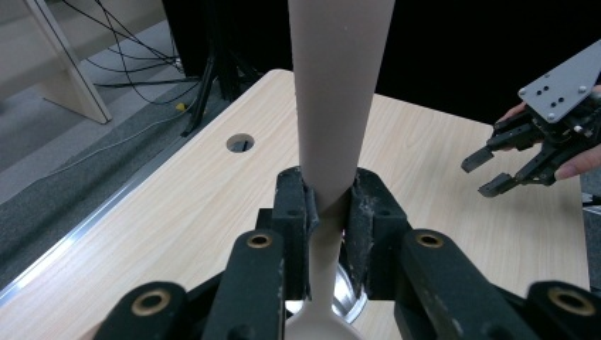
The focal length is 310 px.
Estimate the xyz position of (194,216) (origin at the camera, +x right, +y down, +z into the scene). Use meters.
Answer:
(-0.151, 0.065, 0.437)

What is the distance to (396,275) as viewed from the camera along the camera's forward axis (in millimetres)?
80

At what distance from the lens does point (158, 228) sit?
1.390 ft

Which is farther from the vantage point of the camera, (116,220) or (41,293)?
(116,220)

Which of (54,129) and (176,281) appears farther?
(54,129)

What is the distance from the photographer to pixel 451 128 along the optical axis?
56.6 centimetres

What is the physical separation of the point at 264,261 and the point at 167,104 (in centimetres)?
179.8

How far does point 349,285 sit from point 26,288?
389 millimetres

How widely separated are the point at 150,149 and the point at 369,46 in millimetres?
1560

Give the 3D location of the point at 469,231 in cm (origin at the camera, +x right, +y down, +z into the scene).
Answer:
(23.2, 8.4, 41.9)

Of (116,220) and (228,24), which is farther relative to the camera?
(228,24)

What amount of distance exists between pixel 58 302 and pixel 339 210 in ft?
1.37

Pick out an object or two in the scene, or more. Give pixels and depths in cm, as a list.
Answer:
- ladle [339,106]: 7.0 cm

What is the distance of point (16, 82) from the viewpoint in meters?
1.18

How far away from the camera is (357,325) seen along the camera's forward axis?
339 millimetres

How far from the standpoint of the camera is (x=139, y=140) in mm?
1480

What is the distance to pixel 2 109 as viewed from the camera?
1640mm

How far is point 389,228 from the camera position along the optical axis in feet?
0.25
